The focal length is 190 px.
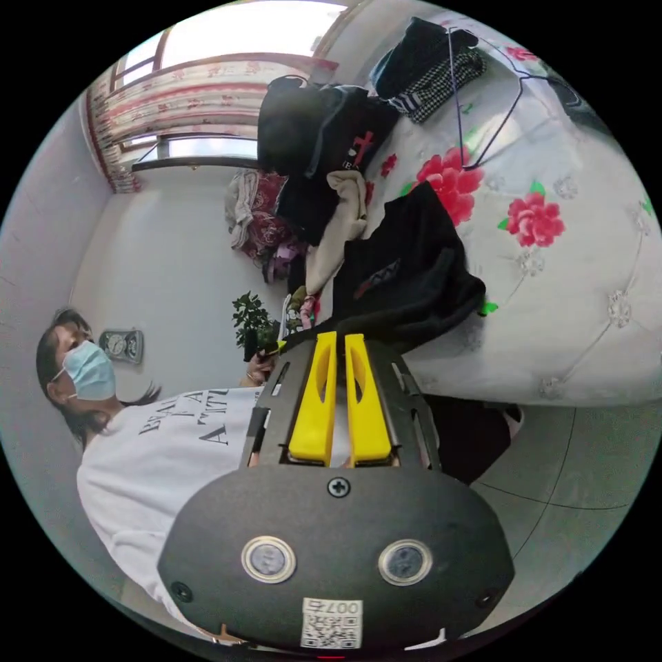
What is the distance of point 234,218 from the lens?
58.78 inches

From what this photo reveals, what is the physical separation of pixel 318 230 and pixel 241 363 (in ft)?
4.136

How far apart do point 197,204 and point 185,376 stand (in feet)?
5.812

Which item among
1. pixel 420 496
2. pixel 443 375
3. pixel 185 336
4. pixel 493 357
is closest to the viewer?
pixel 420 496

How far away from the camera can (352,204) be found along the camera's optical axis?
1.922 ft

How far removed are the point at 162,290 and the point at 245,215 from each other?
3.275 feet

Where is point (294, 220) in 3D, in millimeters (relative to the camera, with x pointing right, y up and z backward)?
(-191, 582, -851)

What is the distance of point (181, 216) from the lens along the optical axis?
139.9 cm

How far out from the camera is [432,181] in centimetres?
29.2

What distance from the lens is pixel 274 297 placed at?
174.5 cm

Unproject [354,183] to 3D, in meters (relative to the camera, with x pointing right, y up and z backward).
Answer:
(0.083, 0.571, -0.585)

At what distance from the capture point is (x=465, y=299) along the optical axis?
20.5 centimetres

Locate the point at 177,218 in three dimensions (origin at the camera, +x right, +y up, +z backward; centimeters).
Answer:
(-159.7, 122.7, -137.6)

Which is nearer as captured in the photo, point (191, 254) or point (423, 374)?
point (423, 374)

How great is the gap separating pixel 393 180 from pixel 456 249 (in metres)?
0.363

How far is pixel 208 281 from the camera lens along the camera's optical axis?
1.518 metres

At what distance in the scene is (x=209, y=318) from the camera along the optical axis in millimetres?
1488

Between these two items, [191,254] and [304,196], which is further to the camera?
[191,254]

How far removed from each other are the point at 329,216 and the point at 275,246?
0.858 metres

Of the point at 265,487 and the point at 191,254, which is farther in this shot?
the point at 191,254

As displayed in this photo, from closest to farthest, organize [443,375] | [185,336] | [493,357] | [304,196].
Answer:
[493,357] → [443,375] → [304,196] → [185,336]

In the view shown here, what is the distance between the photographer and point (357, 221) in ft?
1.834

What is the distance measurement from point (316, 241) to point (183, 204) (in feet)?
6.102
